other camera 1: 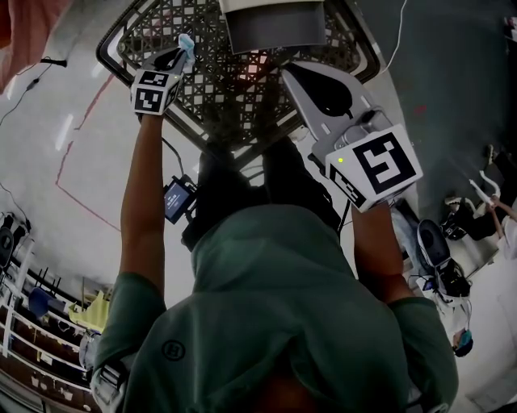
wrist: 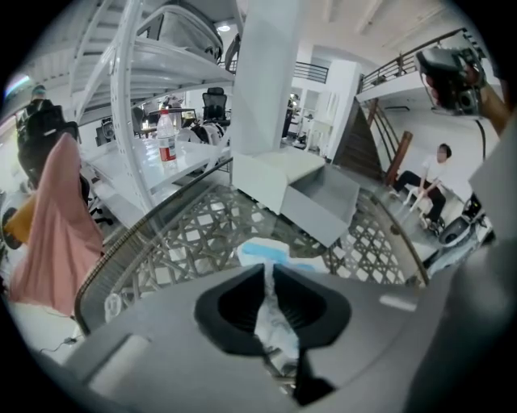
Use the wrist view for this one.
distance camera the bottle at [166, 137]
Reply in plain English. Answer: I'd estimate 13 in.
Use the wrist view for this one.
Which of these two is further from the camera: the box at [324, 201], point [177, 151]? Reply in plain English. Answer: Point [177, 151], it's more distant.
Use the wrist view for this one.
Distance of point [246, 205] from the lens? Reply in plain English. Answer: Looks like 10 in.
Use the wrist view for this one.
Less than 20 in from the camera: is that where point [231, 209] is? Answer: yes
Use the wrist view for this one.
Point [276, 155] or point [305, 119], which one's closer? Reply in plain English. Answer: Point [276, 155].
